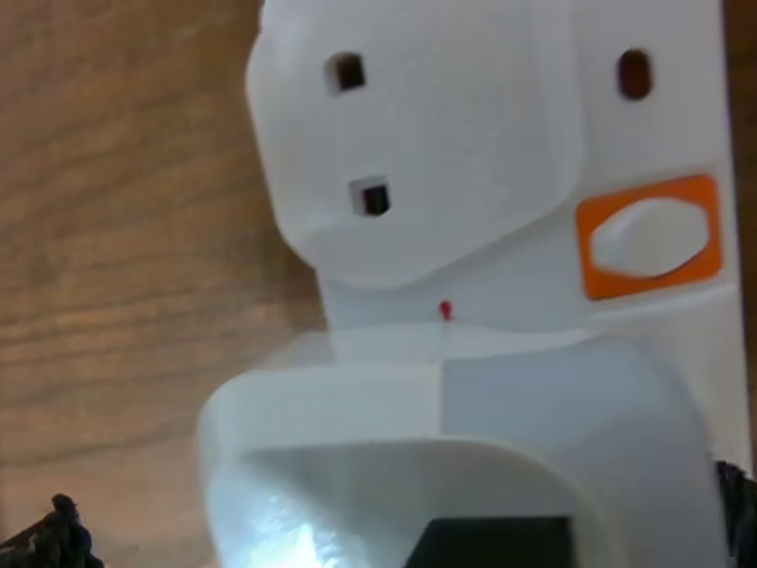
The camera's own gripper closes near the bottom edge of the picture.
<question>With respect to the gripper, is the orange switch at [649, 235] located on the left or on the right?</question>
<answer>Confirmed: right.</answer>
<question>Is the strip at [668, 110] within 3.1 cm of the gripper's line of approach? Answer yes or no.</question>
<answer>no</answer>
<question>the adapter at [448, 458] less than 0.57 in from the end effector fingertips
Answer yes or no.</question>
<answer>no</answer>
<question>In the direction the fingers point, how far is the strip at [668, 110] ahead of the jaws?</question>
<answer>15 mm more.</answer>
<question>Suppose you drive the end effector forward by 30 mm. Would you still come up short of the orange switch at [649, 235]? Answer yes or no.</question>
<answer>no</answer>
